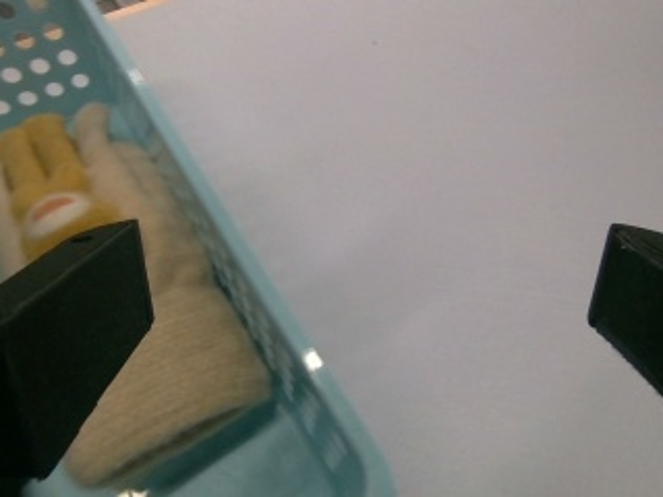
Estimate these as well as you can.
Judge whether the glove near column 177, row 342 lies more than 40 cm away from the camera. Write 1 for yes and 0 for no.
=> 0
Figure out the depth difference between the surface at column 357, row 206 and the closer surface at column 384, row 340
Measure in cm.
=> 4.0
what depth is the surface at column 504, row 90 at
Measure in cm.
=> 31.3
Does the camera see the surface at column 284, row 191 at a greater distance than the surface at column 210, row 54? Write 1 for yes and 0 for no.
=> 0
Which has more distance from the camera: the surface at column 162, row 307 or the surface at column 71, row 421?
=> surface at column 162, row 307
